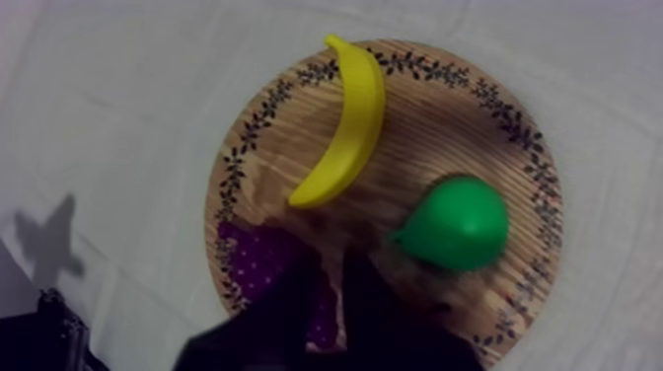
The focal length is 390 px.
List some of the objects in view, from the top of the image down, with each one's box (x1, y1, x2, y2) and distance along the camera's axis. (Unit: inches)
yellow toy banana: [289, 35, 386, 208]; 11.2 in
round wooden plate: [205, 40, 562, 366]; 11.8 in
green toy pear: [394, 176, 508, 271]; 9.6 in
purple toy grapes: [218, 222, 338, 349]; 11.3 in

